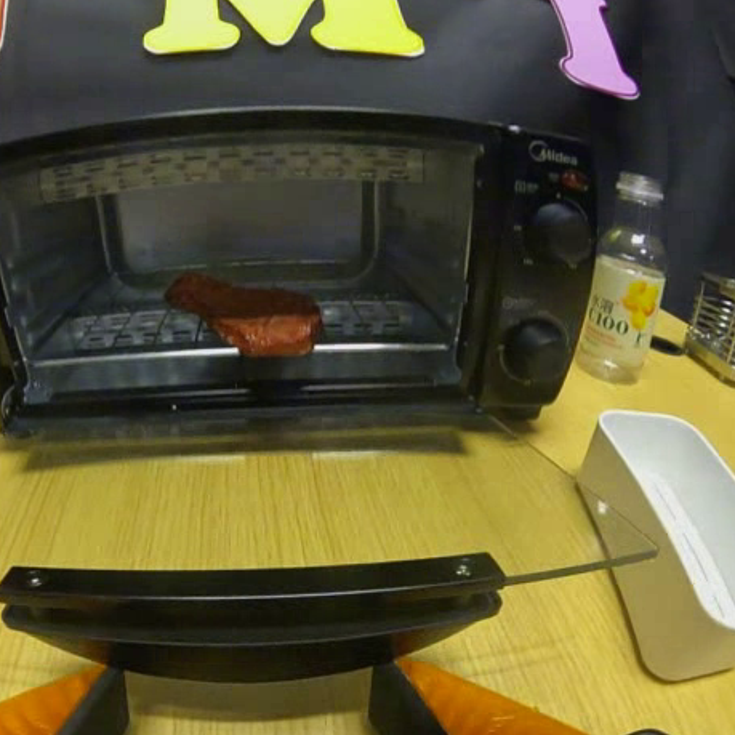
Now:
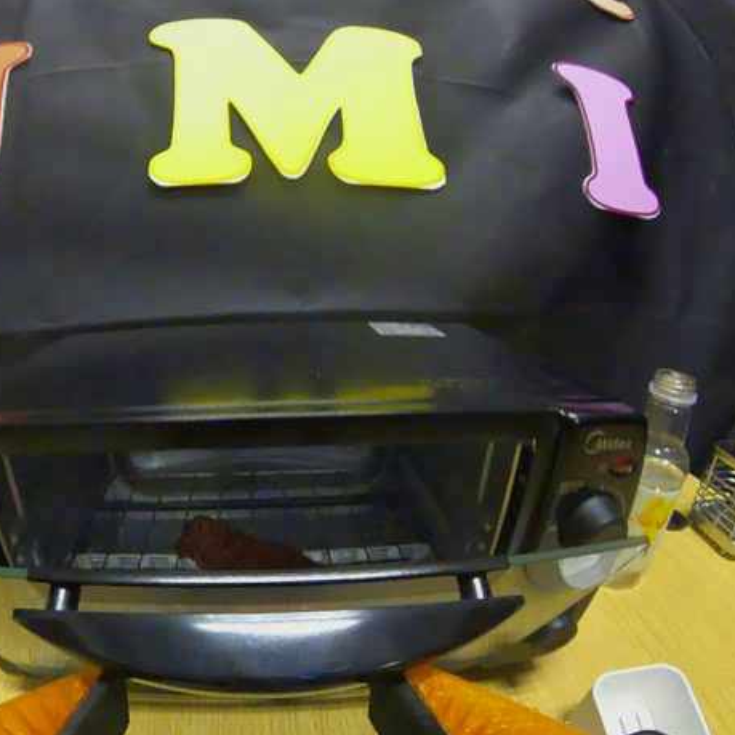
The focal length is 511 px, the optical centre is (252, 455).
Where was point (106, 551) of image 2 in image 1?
[98, 315]
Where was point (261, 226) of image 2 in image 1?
[250, 87]
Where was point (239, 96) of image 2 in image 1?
out of view
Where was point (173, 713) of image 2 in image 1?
[156, 458]
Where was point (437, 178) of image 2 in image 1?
[417, 48]
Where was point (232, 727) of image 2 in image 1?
[216, 466]
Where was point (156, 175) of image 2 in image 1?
[149, 45]
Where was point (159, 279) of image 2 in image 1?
hidden
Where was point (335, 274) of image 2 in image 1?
hidden
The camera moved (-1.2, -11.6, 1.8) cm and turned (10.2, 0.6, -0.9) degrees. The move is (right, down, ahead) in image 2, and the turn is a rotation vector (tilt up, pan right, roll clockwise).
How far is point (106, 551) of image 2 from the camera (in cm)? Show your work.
Match in image 1: (98, 315)
Lens distortion: too large to triangulate
Depth by eye ≈ 32.2 cm
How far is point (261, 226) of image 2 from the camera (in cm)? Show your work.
Match in image 1: (250, 87)
Lens distortion: too large to triangulate
Depth by eye ≈ 49.7 cm
